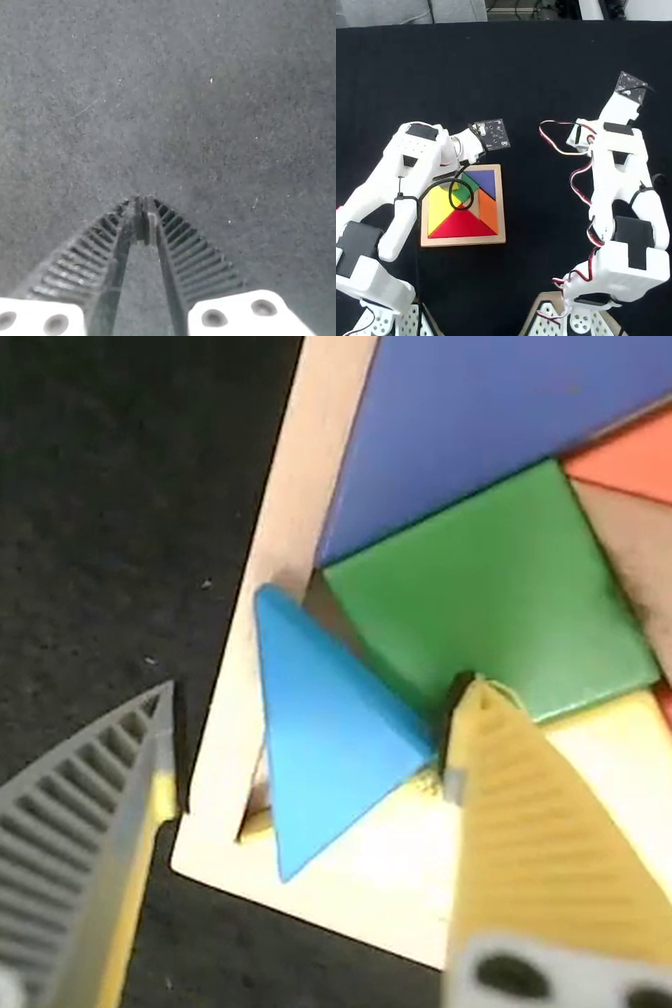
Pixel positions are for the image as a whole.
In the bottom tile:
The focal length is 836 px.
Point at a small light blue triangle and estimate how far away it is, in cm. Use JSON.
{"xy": [330, 723], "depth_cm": 12.5}
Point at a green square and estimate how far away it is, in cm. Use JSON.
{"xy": [495, 594], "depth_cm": 12.1}
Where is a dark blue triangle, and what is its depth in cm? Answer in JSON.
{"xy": [504, 354], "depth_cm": 11.3}
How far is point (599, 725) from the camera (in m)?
0.123
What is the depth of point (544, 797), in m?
0.100
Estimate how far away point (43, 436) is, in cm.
13.6
